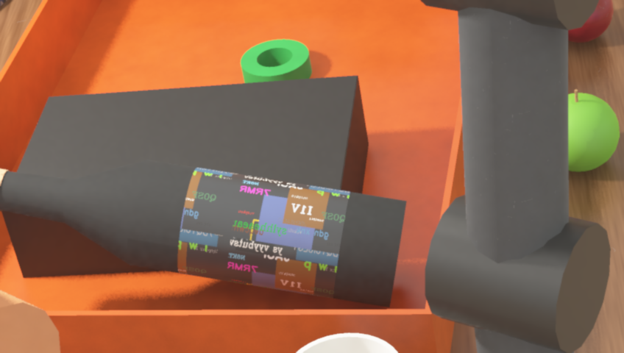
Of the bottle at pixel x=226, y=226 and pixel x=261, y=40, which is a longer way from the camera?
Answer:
Pixel x=261, y=40
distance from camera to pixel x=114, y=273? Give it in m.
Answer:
1.219 meters
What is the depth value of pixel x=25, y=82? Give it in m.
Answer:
1.390 meters
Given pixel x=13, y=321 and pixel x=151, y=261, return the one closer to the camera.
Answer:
Pixel x=13, y=321
